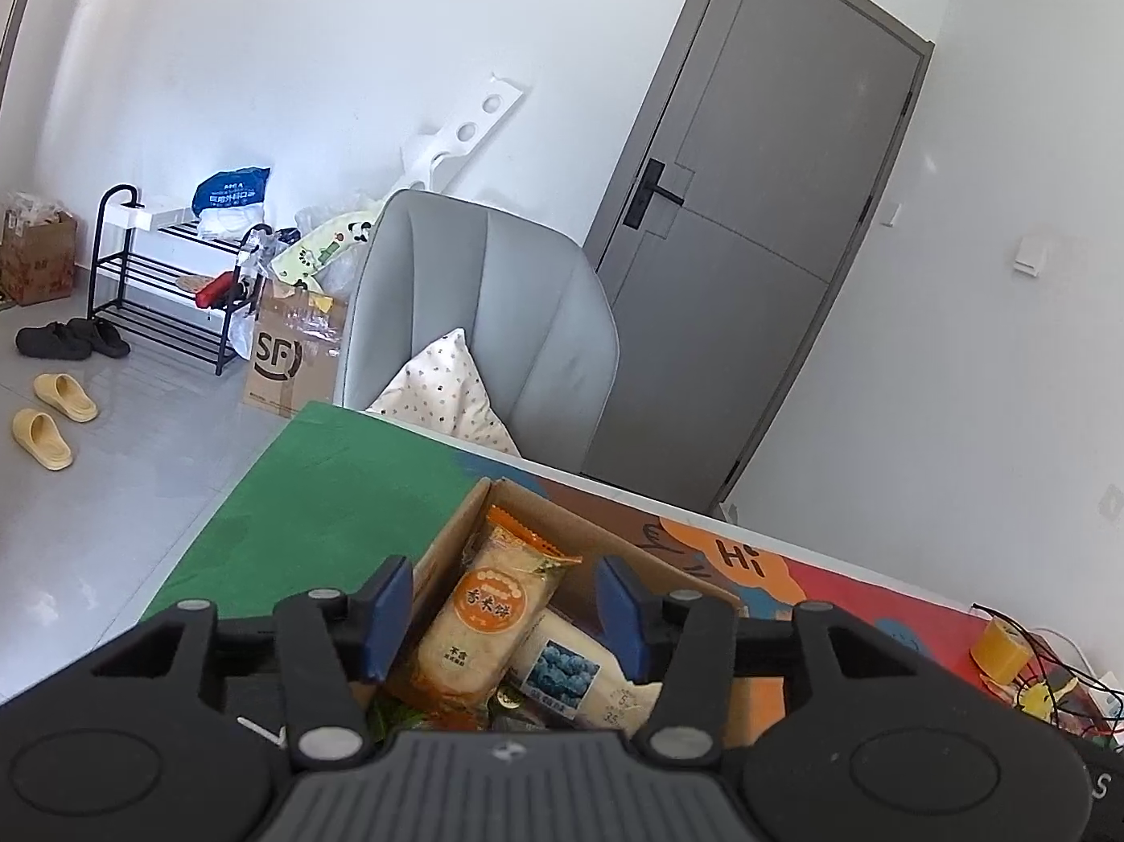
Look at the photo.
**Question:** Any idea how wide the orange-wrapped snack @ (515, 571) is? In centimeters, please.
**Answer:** It measures about 3.4 centimeters.

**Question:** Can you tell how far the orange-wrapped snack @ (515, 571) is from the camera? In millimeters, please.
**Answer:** Roughly 247 millimeters.

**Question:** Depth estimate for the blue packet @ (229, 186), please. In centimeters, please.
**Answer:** About 155.5 centimeters.

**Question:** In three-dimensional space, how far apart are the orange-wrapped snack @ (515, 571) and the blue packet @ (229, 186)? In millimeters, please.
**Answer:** 1733 millimeters or so.

